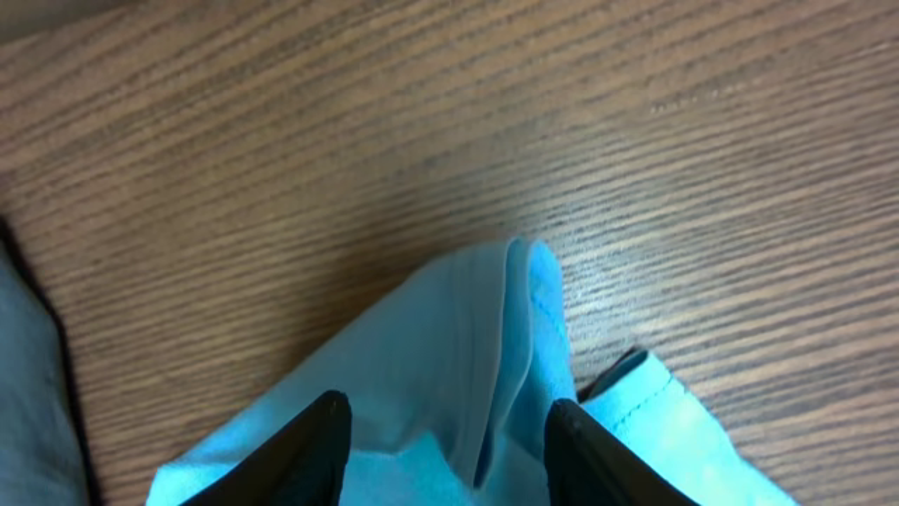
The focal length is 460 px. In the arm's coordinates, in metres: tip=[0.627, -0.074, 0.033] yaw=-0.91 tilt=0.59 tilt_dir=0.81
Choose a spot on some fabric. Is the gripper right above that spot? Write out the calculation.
Fabric: pixel (447, 360)
Where the gripper would land: (455, 397)
Error right in the picture: about -0.003 m
Error up in the picture: about 0.010 m
Picture right, in the arm's axes = (cos(yaw), sin(yaw)) = (cos(-0.91), sin(-0.91)) = (0.614, -0.790)
Picture up, in the arm's axes = (-sin(yaw), cos(yaw)) = (0.790, 0.614)
Move = error right * picture right + error up * picture up = -0.003 * (0.614, -0.790) + 0.010 * (0.790, 0.614) = (0.006, 0.009) m
Goal = tip + move = (0.627, -0.074) + (0.006, 0.009) = (0.633, -0.065) m
Distance to move = sqrt(0.006^2 + 0.009^2) = 0.011 m
Lined up (within 0.02 m)? 0.011 < 0.02, so yes
